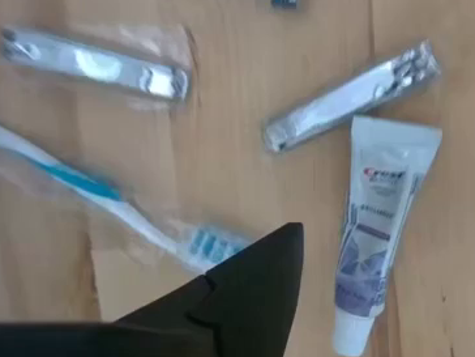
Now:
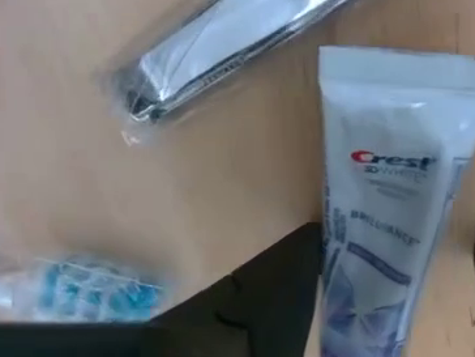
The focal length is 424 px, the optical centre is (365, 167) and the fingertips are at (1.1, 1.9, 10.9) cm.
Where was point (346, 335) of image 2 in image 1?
[352, 275]
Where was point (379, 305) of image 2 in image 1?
[372, 253]
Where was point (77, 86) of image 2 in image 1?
[243, 130]
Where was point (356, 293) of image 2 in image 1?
[360, 250]
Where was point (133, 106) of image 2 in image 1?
[270, 142]
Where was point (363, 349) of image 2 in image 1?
[361, 283]
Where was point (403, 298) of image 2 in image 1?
[386, 248]
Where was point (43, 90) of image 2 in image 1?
[226, 131]
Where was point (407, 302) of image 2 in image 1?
[388, 251]
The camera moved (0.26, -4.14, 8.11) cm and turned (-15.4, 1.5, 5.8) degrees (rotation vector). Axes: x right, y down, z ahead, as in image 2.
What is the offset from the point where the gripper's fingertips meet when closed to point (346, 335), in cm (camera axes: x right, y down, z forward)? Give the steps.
In image 1: (352, 275)
Lens distortion: small
Corrected for the turn = (352, 275) rotated by (15.4, -1.5, -5.8) degrees = (346, 160)
Shift in y = 160 - 335 = -175 px
Pixels from centre = 160 - 167 = -7 px
Depth = (focal length * move down - pixels from centre * move ahead) / shift = (424 * (-4.14) - (-7) * 8.11) / (-175) = (-1755.36 - (-56.77)) / (-175) = -1698.59 / (-175) = 9.7 cm
Right of the camera = (x - centre x) * depth / focal length = (346 - 365) * 9.7 / 424 = -0.4 cm
Down from the camera = (y - centre y) * depth / focal length = (335 - 167) * 9.7 / 424 = 3.8 cm
From the fingertips = (right, down, depth) - fingertips = (-0.4, 3.8, 9.7) - (1.1, 1.9, 10.9) = (-1.5, 1.9, -1.2) cm
If I closed now, would that point be between the fingertips? maybe
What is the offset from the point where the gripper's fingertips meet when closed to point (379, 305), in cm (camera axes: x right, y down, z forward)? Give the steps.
In image 1: (372, 253)
Lens distortion: small
Corrected for the turn = (372, 253) rotated by (15.4, -1.5, -5.8) degrees = (364, 137)
Shift in y = 137 - 305 = -168 px
Pixels from centre = 137 - 167 = -30 px
Depth = (focal length * move down - pixels from centre * move ahead) / shift = (424 * (-4.14) - (-30) * 8.11) / (-168) = (-1755.36 - (-243.3)) / (-168) = -1512.06 / (-168) = 9.0 cm
Right of the camera = (x - centre x) * depth / focal length = (379 - 365) * 9.0 / 424 = 0.3 cm
Down from the camera = (y - centre y) * depth / focal length = (305 - 167) * 9.0 / 424 = 2.9 cm
From the fingertips = (right, down, depth) - fingertips = (0.3, 2.9, 9.0) - (1.1, 1.9, 10.9) = (-0.8, 1.0, -1.9) cm
If I closed now, would that point be between the fingertips? yes
